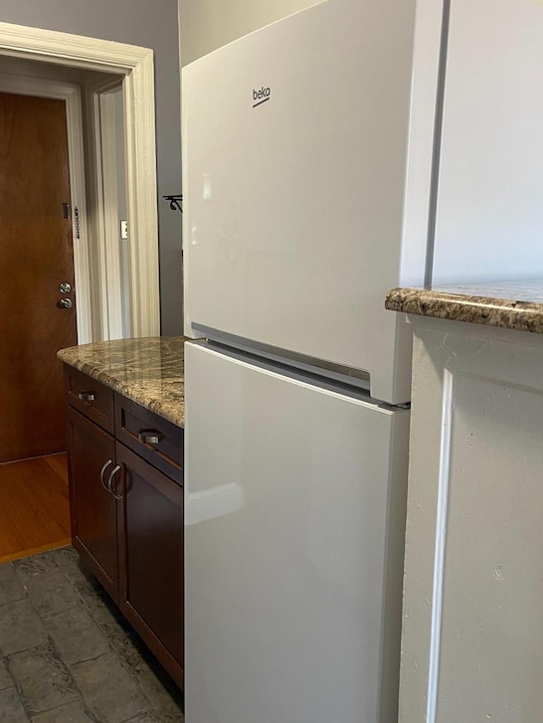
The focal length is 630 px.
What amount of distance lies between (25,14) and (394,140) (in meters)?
2.01

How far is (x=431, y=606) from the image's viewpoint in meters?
0.79

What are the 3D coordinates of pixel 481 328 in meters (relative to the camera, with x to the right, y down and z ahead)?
(0.23, -0.04, 0.68)

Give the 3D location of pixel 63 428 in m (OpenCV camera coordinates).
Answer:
(-1.24, 0.40, 3.75)

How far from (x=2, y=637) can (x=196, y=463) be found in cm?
128

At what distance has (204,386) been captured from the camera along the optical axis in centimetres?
127

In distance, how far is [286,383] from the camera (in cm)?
102

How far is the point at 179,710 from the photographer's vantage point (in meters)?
1.80

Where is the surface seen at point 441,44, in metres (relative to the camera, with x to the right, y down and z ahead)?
(0.21, -0.39, 0.77)

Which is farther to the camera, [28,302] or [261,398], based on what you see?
[28,302]

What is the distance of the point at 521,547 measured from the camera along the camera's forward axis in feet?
2.22

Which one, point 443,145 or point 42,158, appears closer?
point 443,145

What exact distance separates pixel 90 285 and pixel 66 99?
1.02 m

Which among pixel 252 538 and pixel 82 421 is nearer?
pixel 252 538

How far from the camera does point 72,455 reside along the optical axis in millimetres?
2392

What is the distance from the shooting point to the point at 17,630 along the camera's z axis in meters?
2.16

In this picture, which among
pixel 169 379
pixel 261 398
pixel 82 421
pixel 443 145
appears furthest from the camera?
pixel 82 421

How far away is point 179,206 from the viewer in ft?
8.73

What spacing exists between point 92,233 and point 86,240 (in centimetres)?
7

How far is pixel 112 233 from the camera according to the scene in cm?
338

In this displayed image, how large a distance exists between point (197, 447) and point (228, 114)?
662mm

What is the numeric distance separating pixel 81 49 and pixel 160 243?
0.78 metres

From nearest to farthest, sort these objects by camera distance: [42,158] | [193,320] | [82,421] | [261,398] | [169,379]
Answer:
[261,398], [193,320], [169,379], [82,421], [42,158]
